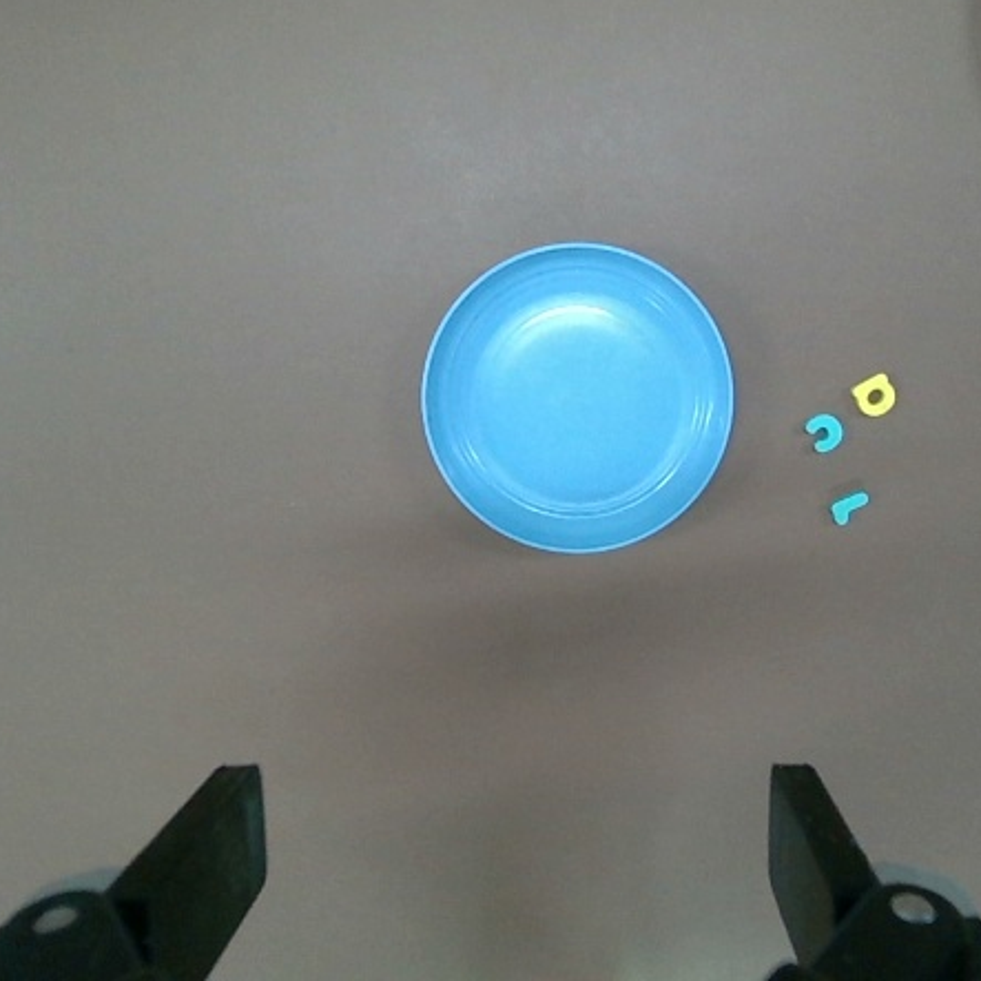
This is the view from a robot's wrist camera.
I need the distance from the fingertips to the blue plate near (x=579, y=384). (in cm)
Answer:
41.4 cm
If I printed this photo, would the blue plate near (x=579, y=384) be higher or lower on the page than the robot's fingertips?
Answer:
higher
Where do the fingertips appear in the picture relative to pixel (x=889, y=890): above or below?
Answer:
above
